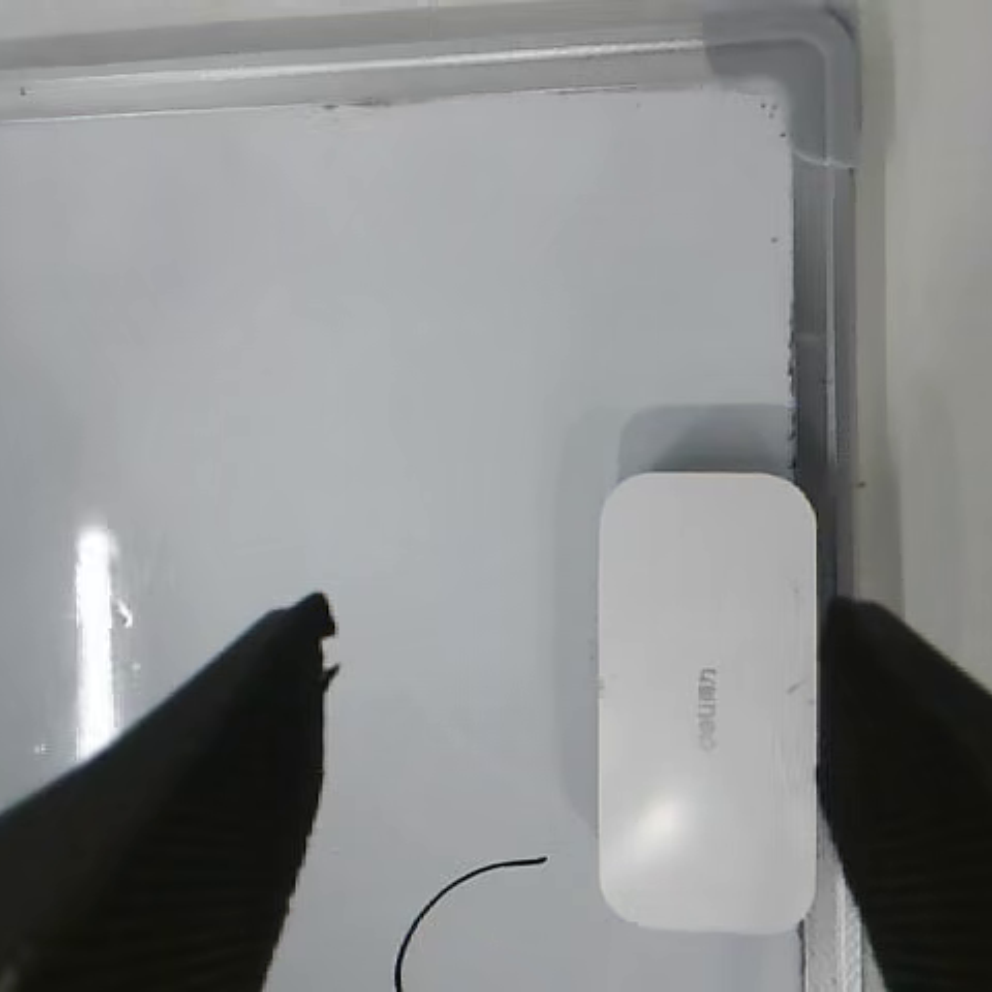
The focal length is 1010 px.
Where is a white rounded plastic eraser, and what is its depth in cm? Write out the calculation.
Pixel: (705, 556)
Opposite edges: (706, 474), (706, 931)
Apparent size = 931 - 474 = 457 px
Actual size: about 13.2 cm
Depth = focal length * actual size / apparent size = 1010 * 13.2 / 457 = 29.2 cm
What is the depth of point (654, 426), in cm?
31.4
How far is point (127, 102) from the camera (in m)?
0.329
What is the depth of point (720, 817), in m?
0.289
